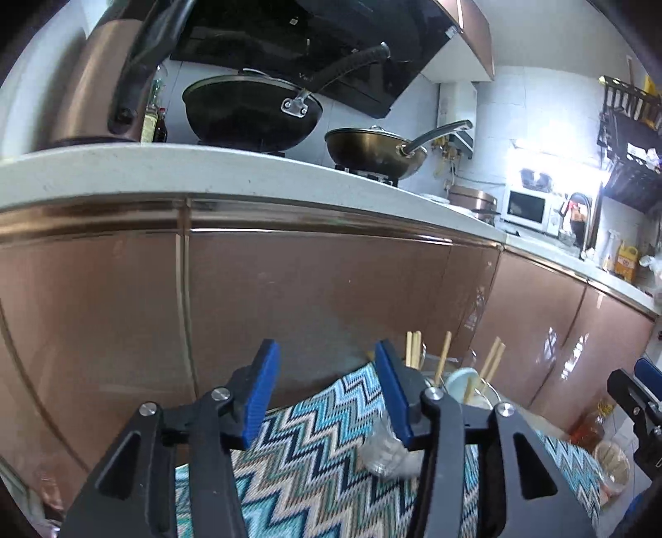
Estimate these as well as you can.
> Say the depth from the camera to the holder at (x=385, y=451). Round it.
approximately 24 cm
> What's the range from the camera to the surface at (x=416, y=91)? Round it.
approximately 107 cm
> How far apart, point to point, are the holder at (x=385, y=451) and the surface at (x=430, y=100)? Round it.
approximately 166 cm
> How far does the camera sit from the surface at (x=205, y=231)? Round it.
approximately 23 cm
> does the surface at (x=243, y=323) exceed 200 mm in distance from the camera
yes
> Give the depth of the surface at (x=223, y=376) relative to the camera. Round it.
approximately 30 cm
